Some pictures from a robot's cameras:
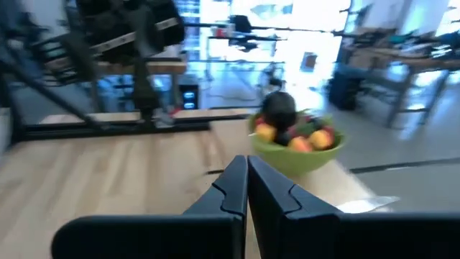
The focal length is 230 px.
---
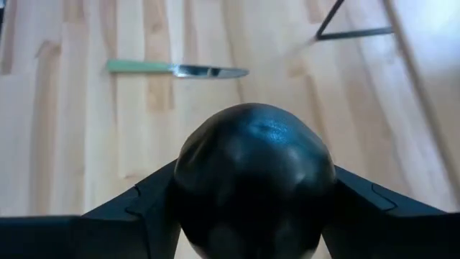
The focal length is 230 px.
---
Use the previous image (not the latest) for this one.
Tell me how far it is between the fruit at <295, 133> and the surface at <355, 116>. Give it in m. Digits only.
3.42
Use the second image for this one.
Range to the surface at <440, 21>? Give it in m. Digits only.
0.23
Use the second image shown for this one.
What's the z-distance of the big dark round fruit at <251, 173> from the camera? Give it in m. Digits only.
0.07
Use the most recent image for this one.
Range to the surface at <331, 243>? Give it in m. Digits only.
0.09
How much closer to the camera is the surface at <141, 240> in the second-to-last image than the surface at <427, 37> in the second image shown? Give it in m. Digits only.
0.19
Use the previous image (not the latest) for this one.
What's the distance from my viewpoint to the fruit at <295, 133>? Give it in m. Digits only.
0.34
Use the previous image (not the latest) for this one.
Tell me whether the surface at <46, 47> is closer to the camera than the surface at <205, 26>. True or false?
True.
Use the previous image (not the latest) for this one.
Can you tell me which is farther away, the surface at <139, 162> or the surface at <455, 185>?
surface at <455, 185>
